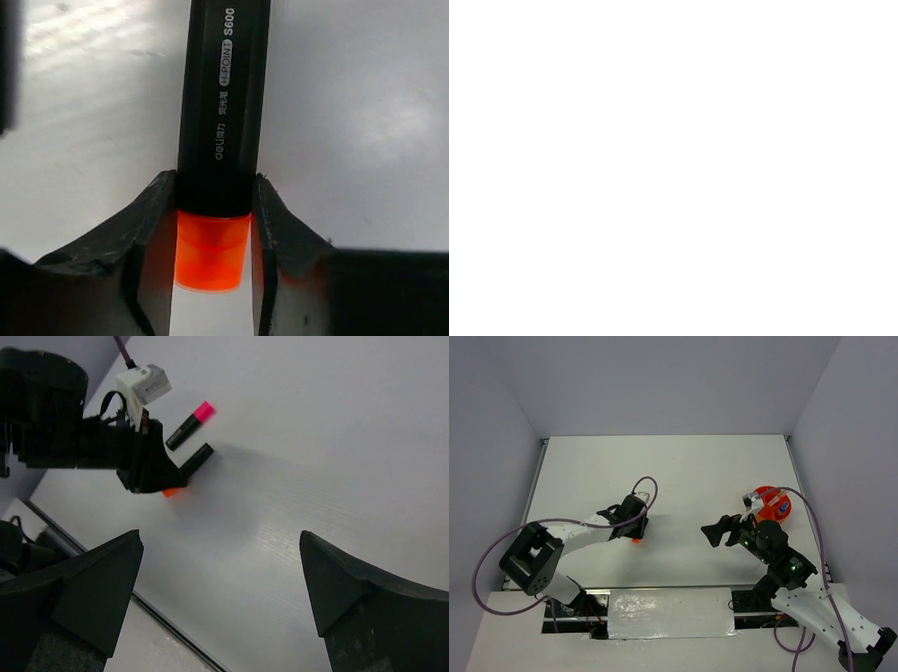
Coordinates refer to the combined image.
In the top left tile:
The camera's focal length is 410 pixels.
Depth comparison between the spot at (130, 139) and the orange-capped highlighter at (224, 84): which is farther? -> That's the spot at (130, 139).
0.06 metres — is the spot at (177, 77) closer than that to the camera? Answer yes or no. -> no
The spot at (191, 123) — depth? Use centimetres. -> Its depth is about 13.2 centimetres.
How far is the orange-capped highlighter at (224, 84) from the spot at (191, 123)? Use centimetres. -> My estimate is 1.7 centimetres.
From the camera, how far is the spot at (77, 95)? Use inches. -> The depth is 5.7 inches.
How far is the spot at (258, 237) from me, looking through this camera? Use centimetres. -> The camera is 9.6 centimetres from the spot at (258, 237).
